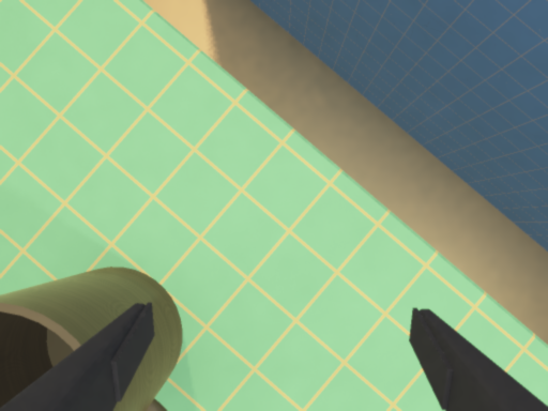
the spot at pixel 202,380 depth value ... 25.1 centimeters
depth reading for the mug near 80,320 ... 15.4 centimeters
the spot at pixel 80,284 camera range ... 19.0 centimeters
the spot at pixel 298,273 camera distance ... 25.3 centimeters
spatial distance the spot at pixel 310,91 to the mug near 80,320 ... 100.6 centimeters
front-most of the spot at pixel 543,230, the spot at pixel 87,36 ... the spot at pixel 87,36
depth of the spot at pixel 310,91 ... 108.7 centimeters
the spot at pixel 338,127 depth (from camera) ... 108.3 centimeters
